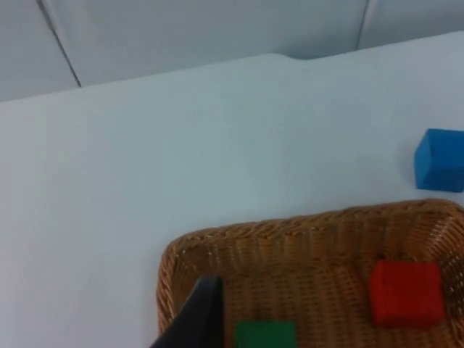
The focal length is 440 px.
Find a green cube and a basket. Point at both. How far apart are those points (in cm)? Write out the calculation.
Green cube: pixel (266, 335), depth ~ 36.6 cm
Basket: pixel (174, 261), depth ~ 40.2 cm
Difference in the image plane ~ 9.7 cm
Depth difference = 40.2 - 36.6 = 3.6 cm
Total distance = sqrt(difference in the image plane**2 + depth difference**2) = sqrt(9.7**2 + 3.6**2) = 10.3 cm
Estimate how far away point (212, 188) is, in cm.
51.2
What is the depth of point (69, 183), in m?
0.524
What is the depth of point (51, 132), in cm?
56.6
